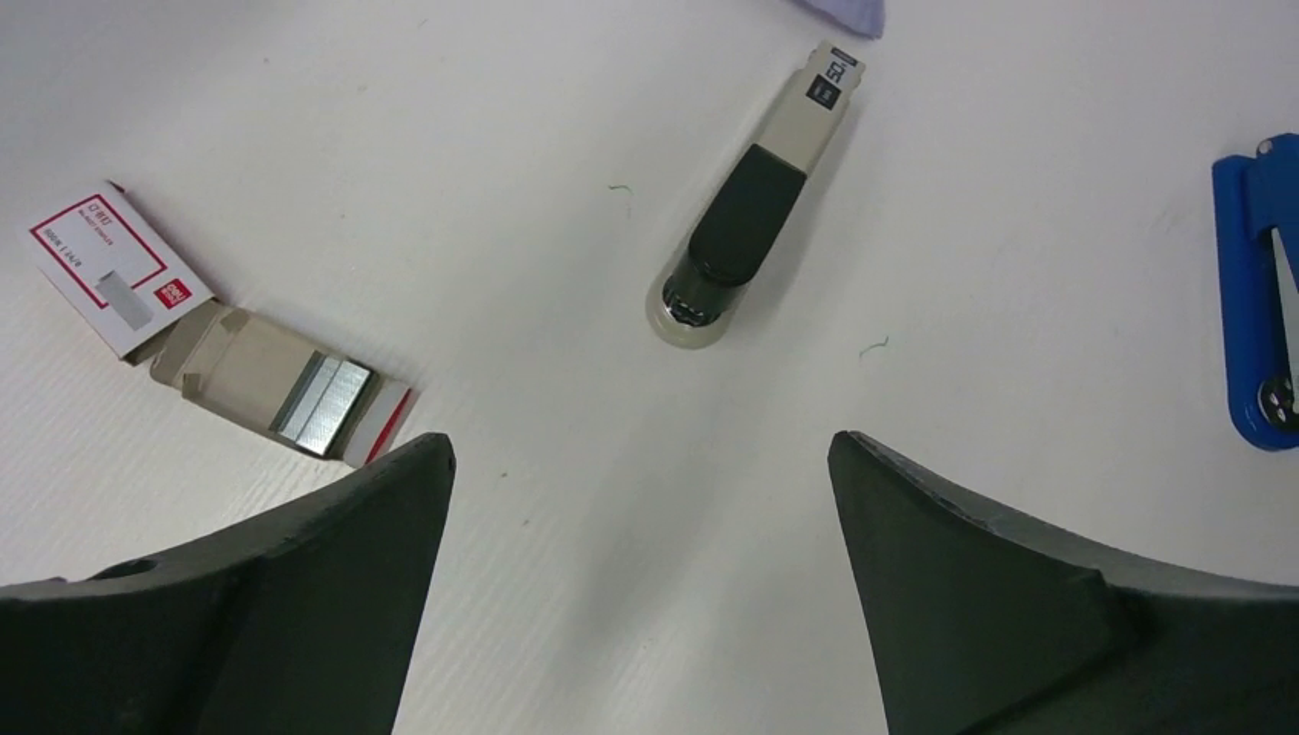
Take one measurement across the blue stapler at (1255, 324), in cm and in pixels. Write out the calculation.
Physical size ≈ 14.6 cm
Edges: (1255, 158), (1255, 444)
Size in pixels = 444 - 158 = 286 px
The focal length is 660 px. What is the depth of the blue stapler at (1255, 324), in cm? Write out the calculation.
Distance from the camera = focal length × physical size / size in pixels = 660 × 14.6 / 286 = 33.7 cm
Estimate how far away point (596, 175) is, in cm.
30.0
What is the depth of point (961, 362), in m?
0.301
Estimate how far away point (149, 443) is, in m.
0.250
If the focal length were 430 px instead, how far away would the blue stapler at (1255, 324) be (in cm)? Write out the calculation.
Distance from the camera = focal length × physical size / size in pixels = 430 × 14.6 / 286 = 22.0 cm
